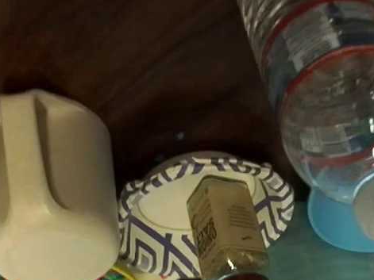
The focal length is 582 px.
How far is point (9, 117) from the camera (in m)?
0.34
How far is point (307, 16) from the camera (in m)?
0.26
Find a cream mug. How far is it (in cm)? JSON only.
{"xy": [50, 190], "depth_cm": 34.5}
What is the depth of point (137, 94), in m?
0.40
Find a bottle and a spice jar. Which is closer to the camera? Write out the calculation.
Bottle: pixel (340, 86), depth ≈ 24.7 cm
Spice jar: pixel (230, 240), depth ≈ 41.5 cm
Depths: 24.7 < 41.5
Closer to the camera: bottle
